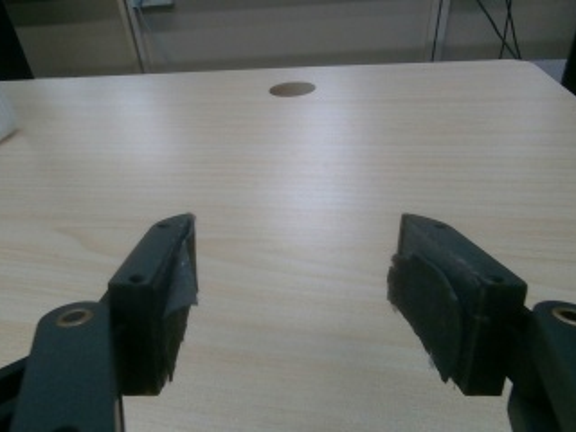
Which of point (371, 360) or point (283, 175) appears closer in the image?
point (371, 360)

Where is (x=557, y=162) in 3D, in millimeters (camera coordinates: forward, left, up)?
(279, -183, 36)

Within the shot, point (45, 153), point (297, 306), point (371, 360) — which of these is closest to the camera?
point (371, 360)

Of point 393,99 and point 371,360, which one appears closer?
point 371,360

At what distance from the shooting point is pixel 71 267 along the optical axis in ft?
0.698

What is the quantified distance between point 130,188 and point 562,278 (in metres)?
0.265

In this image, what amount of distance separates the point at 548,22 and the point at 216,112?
149.9 centimetres

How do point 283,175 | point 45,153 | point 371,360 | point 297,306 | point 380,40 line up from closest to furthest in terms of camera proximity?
point 371,360 < point 297,306 < point 283,175 < point 45,153 < point 380,40

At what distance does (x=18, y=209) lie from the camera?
26.4cm

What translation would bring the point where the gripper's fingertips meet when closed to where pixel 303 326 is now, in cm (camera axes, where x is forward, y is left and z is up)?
(6.2, -0.6, -4.3)

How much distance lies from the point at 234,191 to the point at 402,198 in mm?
110

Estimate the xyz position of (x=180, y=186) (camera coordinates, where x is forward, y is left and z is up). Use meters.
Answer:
(0.279, 0.078, 0.022)

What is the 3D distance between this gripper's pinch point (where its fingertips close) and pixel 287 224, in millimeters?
123

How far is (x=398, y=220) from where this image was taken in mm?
235

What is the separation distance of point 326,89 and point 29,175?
0.303m

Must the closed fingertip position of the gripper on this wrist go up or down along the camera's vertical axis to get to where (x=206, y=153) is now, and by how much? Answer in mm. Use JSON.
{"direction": "up", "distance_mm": 58}

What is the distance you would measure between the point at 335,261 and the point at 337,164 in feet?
0.348

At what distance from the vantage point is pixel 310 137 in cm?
33.4

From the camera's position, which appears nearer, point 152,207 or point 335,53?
point 152,207

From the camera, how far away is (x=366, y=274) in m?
0.200

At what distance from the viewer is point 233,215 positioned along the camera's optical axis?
24.7cm

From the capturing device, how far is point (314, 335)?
17.1 centimetres

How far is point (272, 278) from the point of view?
7.87 inches

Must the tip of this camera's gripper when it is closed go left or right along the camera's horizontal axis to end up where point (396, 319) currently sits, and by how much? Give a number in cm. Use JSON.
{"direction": "right", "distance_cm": 4.7}

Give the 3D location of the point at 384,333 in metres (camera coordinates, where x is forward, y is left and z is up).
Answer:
(0.170, -0.041, -0.050)

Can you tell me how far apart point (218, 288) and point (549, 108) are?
0.332 meters

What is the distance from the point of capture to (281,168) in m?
0.292
